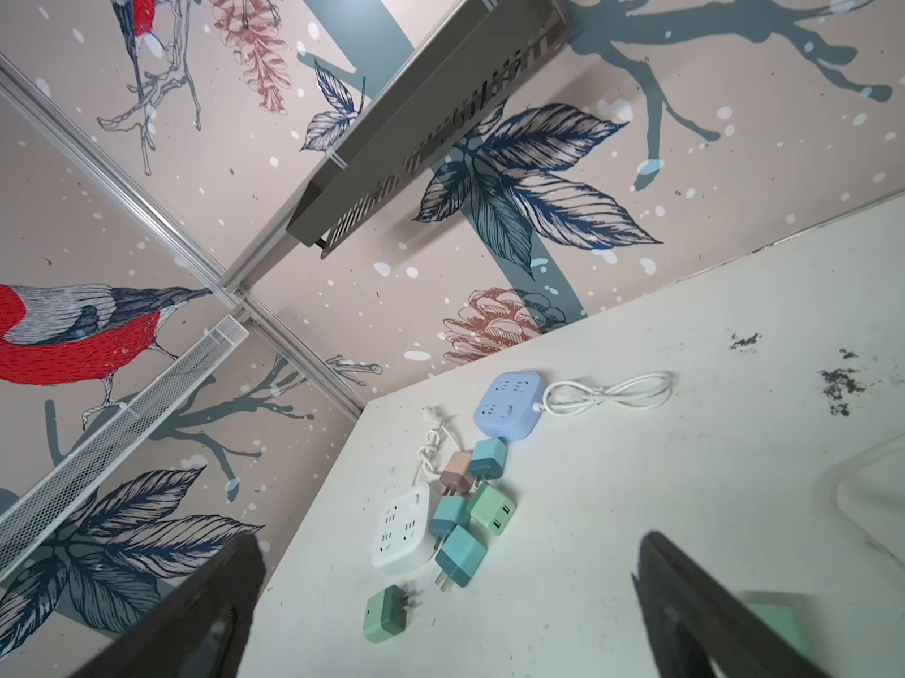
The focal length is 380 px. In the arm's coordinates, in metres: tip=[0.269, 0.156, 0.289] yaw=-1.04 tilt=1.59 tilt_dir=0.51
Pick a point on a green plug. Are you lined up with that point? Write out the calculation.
Green plug: pixel (384, 615)
Going straight down, the gripper lands: below the picture
Error right in the picture ≈ -0.279 m
Error up in the picture ≈ 0.197 m
Picture right, in the arm's axes = (cos(yaw), sin(yaw)) = (cos(-1.04), sin(-1.04)) = (0.506, -0.862)
Picture up, in the arm's axes = (-sin(yaw), cos(yaw)) = (0.862, 0.506)
Move = error right × picture right + error up × picture up = -0.279 × (0.506, -0.862) + 0.197 × (0.862, 0.506) = (0.029, 0.340) m
Goal = tip + move = (0.269, 0.156) + (0.029, 0.340) = (0.298, 0.496) m
Length of the move = √(0.029² + 0.340²) = 0.341 m
Lined up (within 0.02 m)? 0.341 ≥ 0.02, so no
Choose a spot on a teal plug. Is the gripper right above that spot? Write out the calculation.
Teal plug: pixel (460, 556)
Going straight down, the gripper lands: below the picture
Error right in the picture ≈ -0.172 m
Error up in the picture ≈ 0.215 m
Picture right, in the arm's axes = (cos(yaw), sin(yaw)) = (cos(-1.04), sin(-1.04)) = (0.506, -0.862)
Picture up, in the arm's axes = (-sin(yaw), cos(yaw)) = (0.862, 0.506)
Move = error right × picture right + error up × picture up = -0.172 × (0.506, -0.862) + 0.215 × (0.862, 0.506) = (0.098, 0.257) m
Goal = tip + move = (0.269, 0.156) + (0.098, 0.257) = (0.367, 0.413) m
Length of the move = √(0.098² + 0.257²) = 0.275 m
Lined up (within 0.02 m)? 0.275 ≥ 0.02, so no
